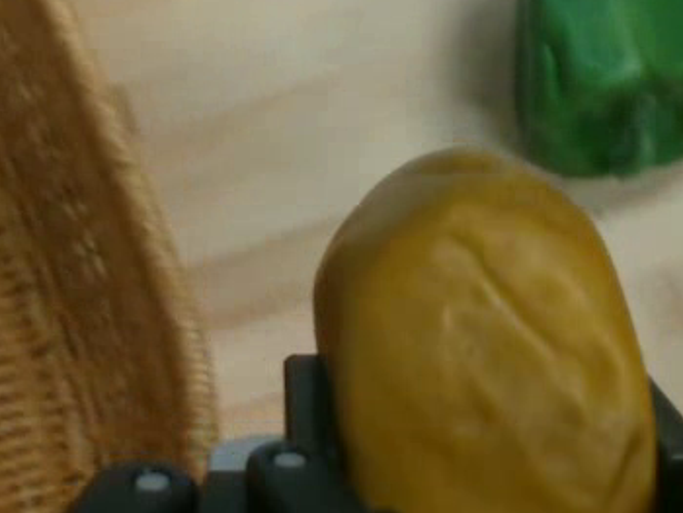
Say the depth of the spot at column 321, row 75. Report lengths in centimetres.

39.5 cm

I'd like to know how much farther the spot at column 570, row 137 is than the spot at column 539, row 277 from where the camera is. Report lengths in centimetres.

20.2 cm

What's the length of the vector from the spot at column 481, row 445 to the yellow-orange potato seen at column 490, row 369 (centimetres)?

0.9 cm

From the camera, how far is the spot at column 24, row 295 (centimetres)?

36.8 cm

